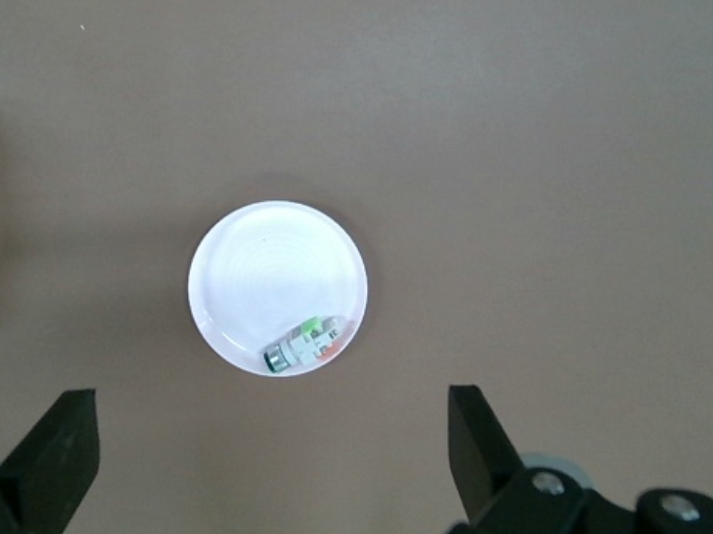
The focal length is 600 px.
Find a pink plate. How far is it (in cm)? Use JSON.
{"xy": [263, 256], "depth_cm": 63.0}
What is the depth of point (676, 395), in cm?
63.9
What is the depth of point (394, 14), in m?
0.608
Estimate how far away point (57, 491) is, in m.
0.126
